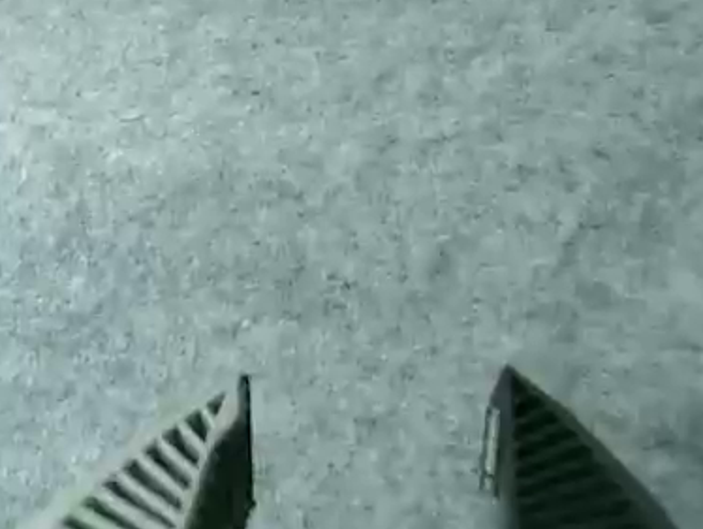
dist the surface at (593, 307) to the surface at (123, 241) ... 5 inches
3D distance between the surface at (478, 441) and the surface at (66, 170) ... 7 inches
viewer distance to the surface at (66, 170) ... 11 inches
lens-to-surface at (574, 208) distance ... 8 inches
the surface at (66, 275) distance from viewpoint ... 10 inches
